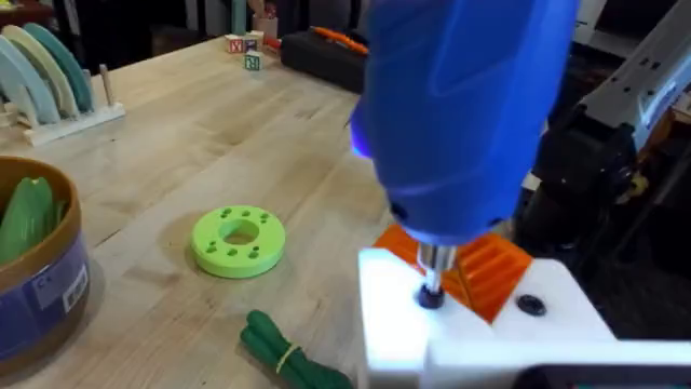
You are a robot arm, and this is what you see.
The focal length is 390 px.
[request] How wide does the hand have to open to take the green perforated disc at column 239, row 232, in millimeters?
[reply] 86 mm
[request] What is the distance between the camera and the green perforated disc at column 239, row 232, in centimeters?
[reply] 40.7 cm
